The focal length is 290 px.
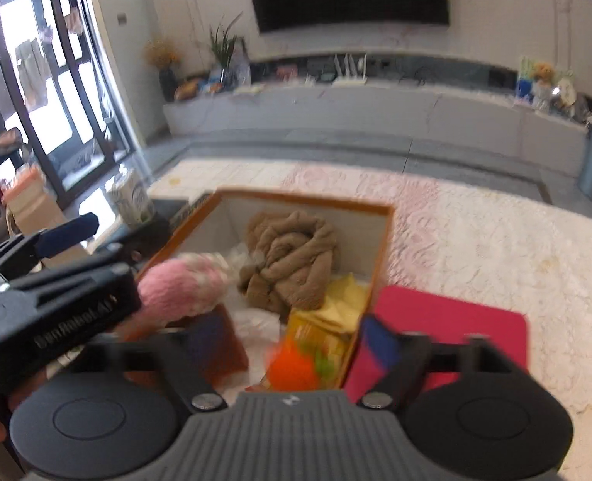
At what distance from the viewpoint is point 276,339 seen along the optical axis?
0.269 meters

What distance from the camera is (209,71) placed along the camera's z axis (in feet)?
6.561

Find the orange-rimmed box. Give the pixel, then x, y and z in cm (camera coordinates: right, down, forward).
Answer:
(305,199), at (0.9, -4.2, 29.6)

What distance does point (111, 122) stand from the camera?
2.207 meters

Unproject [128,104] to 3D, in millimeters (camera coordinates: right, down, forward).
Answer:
(-1455, -1199, 2010)

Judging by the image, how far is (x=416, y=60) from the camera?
1374mm

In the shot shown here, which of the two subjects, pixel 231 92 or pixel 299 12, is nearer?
pixel 299 12

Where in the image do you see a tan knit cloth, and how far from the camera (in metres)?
(293, 255), 0.276 metres

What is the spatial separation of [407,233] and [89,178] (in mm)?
2639

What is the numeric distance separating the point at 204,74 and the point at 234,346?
243.2 centimetres

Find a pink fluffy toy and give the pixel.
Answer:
(181,290)

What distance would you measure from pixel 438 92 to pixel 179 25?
2.045 meters

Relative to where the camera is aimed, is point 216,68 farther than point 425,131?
Yes

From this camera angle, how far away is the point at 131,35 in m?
1.713

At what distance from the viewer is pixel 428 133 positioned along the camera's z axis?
142.9cm

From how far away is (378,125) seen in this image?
1.542 meters

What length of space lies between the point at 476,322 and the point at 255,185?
1.515 ft

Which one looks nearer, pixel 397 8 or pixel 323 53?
pixel 397 8

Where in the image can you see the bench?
(471, 239)

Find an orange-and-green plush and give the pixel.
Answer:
(297, 362)

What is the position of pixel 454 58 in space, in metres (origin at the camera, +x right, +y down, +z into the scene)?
(0.921, -1.065, 1.252)

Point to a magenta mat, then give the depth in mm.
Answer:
(451,317), 161 mm

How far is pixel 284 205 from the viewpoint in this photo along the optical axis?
12.28 inches
